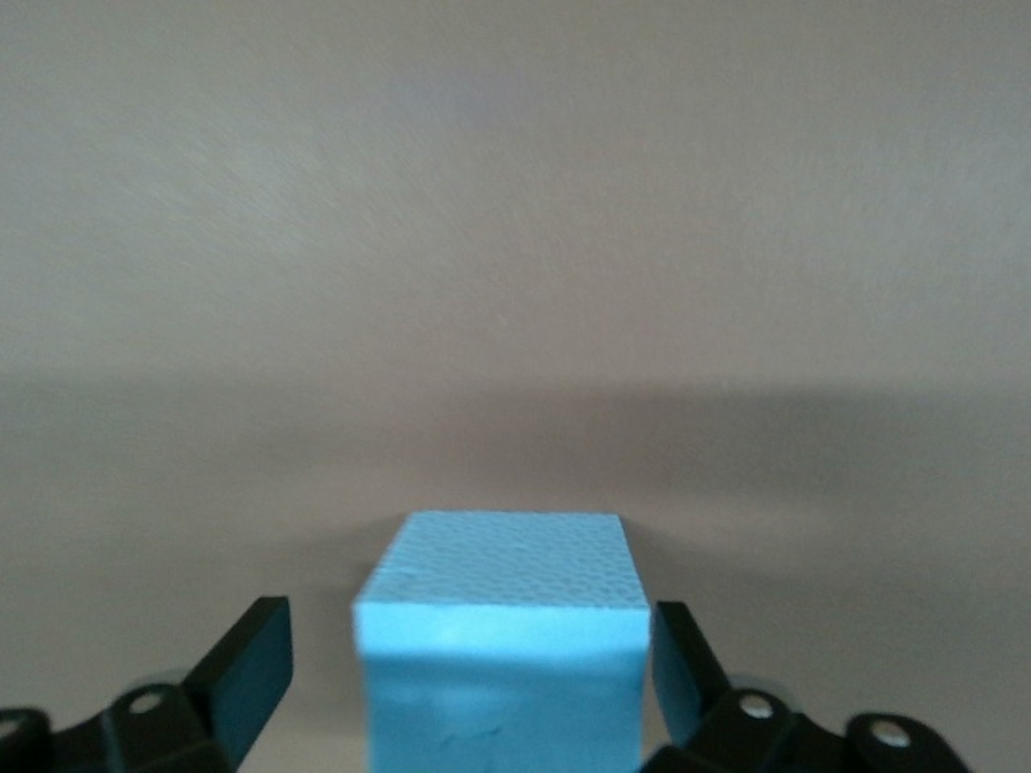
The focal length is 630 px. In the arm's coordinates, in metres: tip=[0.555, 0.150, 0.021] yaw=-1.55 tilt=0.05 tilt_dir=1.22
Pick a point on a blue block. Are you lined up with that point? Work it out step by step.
Blue block: pixel (501, 636)
Where the gripper would land: (478, 615)
Offset right in the image ≈ 0.008 m
Offset up in the image ≈ 0.012 m, after correcting for the viewing angle (in raw pixels, the point is below the landing spot)
Image right, in the arm's axes = (cos(yaw), sin(yaw)) = (cos(-1.55), sin(-1.55)) = (0.021, -1.000)
Image up, in the arm's axes = (-sin(yaw), cos(yaw)) = (1.000, 0.021)
Move = offset right × image right + offset up × image up = 0.008 × (0.021, -1.000) + 0.012 × (1.000, 0.021) = (0.012, -0.008) m
New position = tip + move = (0.555, 0.150) + (0.012, -0.008) = (0.567, 0.142) m
Length of the move = √(0.012² + (-0.008)²) = 0.014 m
Lined up (within 0.02 m)? 0.014 < 0.02, so yes
